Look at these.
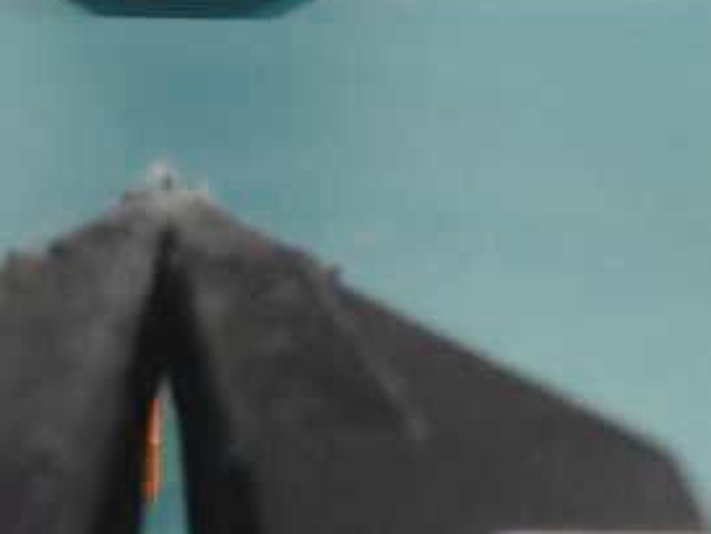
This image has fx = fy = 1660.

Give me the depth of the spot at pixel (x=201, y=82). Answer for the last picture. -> Estimated at 67.2 centimeters.
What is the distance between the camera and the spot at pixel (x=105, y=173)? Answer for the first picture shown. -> 61.4 centimeters or so.
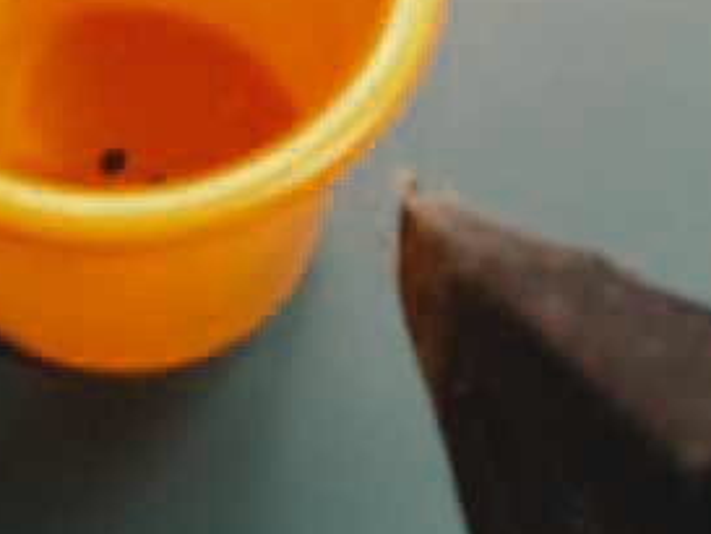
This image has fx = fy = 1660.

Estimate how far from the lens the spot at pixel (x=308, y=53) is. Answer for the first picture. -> 69.7 centimeters.
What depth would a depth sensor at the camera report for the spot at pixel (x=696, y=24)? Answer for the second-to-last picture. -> It's roughly 73.9 centimeters from the lens.
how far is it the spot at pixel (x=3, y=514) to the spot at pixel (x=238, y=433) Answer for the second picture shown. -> Around 2.7 centimeters.
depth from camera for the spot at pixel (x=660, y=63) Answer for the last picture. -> The spot at pixel (x=660, y=63) sits about 21.0 centimeters away.
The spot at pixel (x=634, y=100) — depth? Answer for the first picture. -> I'd estimate 68.5 centimeters.
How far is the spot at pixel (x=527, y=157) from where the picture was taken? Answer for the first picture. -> The depth is 64.4 centimeters.
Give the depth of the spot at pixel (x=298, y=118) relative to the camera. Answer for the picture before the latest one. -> 65.5 centimeters.
